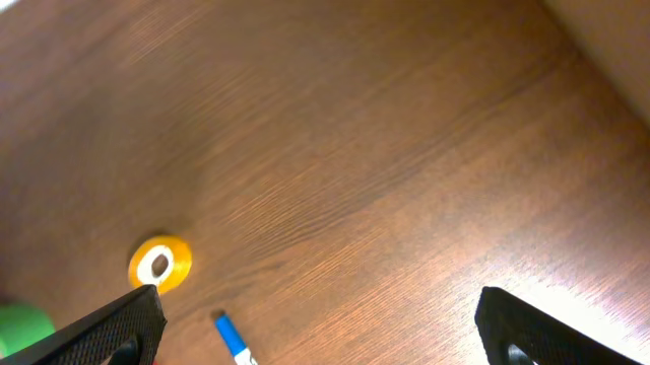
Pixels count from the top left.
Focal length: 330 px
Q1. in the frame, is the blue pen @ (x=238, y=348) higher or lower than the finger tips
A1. Lower

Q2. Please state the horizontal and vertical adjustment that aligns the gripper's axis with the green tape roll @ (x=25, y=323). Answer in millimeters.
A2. 290 mm left / 188 mm down

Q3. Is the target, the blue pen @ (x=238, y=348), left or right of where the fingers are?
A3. Left

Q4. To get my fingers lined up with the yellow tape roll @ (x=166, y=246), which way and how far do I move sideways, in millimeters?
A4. 153 mm left

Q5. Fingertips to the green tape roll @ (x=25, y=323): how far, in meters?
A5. Approximately 0.380 m

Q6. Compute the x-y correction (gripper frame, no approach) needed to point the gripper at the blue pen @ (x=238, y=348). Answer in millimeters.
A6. 81 mm left / 204 mm down

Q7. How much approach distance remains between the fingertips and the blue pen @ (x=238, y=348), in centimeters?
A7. Approximately 14.6 cm

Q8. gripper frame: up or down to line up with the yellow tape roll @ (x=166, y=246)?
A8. Down

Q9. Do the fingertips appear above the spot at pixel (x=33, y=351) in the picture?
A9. Yes

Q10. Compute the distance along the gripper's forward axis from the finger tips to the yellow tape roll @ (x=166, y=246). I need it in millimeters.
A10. Approximately 192 mm

